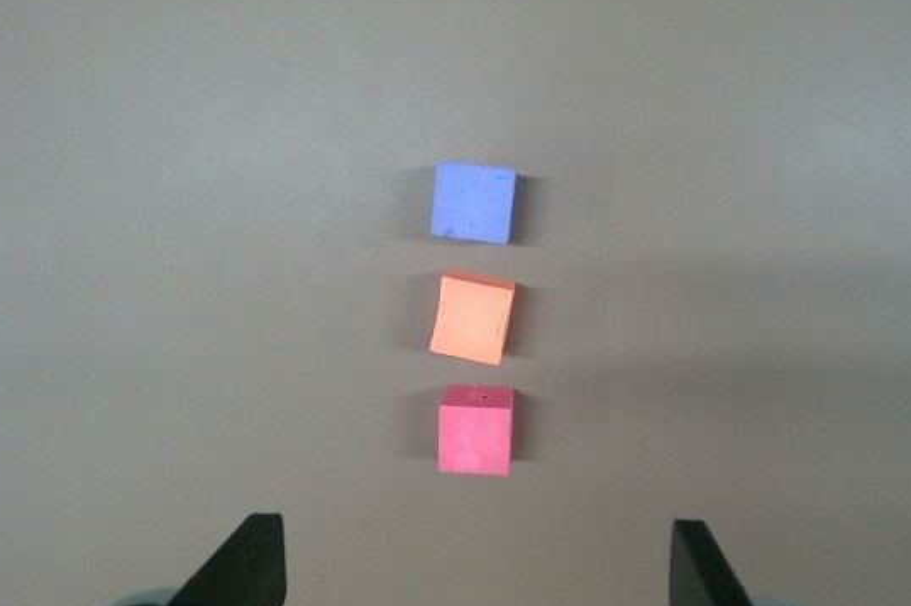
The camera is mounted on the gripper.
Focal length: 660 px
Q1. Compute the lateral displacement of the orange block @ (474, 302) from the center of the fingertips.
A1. 0.03 metres to the left to line up with the orange block @ (474, 302).

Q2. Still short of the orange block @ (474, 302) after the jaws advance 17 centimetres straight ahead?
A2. Yes.

